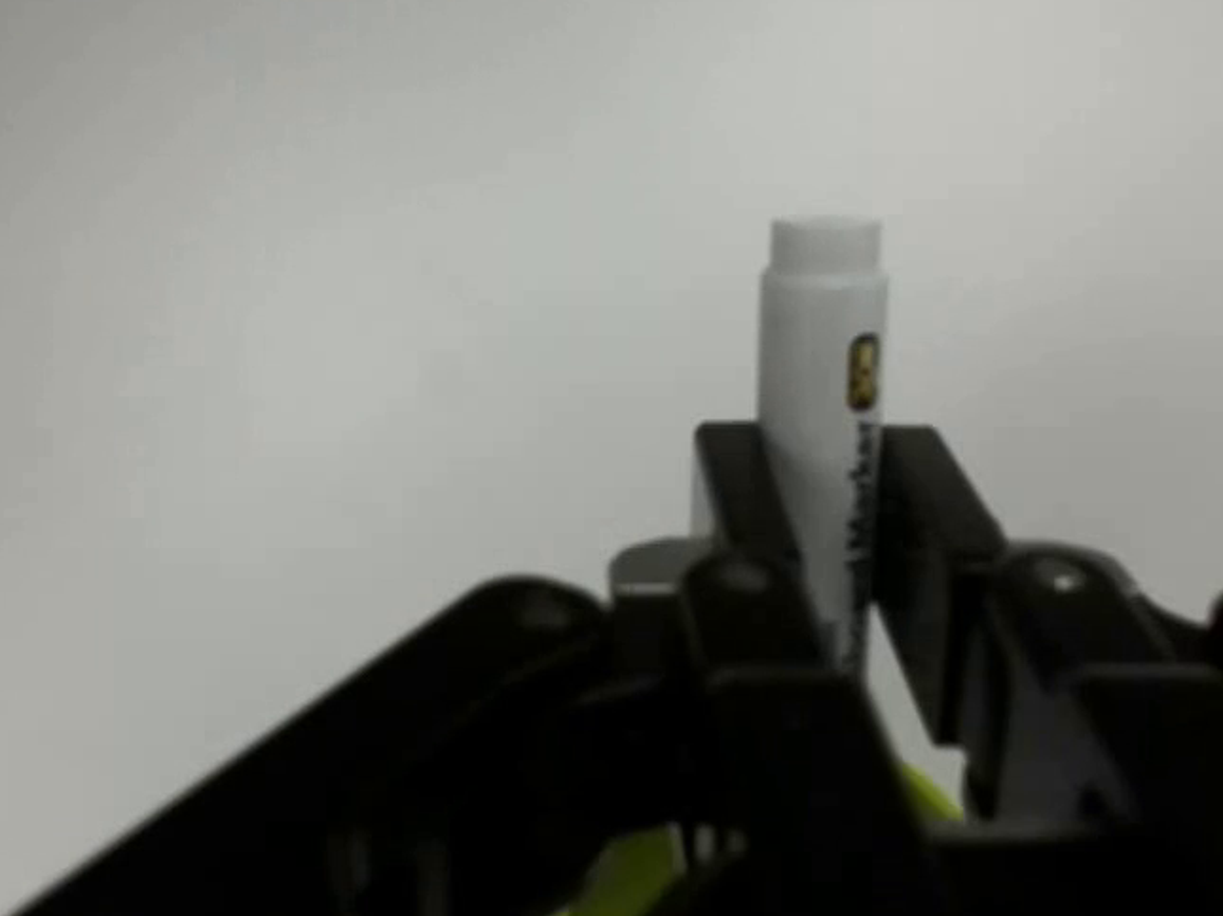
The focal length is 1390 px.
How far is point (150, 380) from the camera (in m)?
0.335
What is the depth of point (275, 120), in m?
0.361
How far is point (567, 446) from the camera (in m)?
0.351
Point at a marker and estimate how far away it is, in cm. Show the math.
Position in the image: (825, 287)
Edges: (764, 440), (878, 445)
Size in the image = sqrt((878 - 764)^2 + (445 - 440)^2) = 114 px
Physical size ≈ 1.3 cm
Distance from the camera = focal length * physical size / size in the image = 1390 * 1.3 / 114 = 15.9 cm
